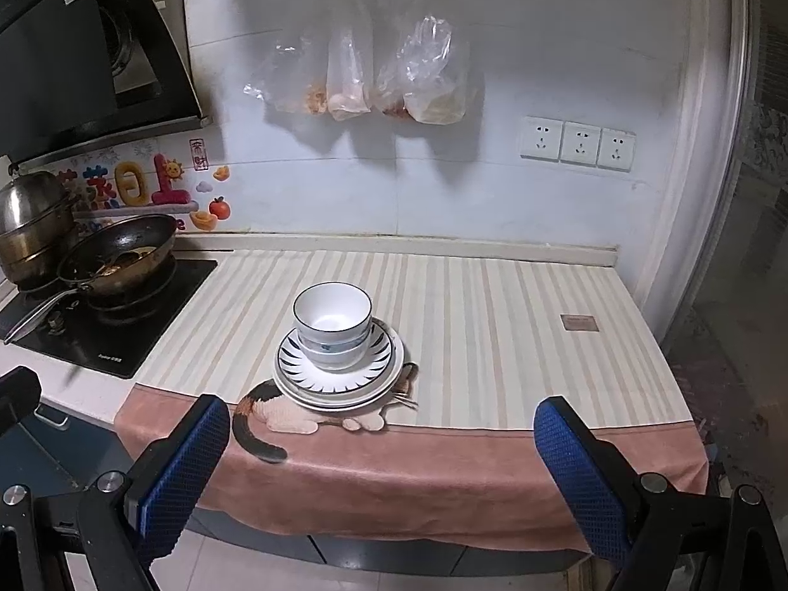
Which half of a non-mirrored copy of this photo contains the wok, right or left? left
Suppose a toy car drives from the wok straight to the photo's right side. Does it have to cross the middle of the photo? yes
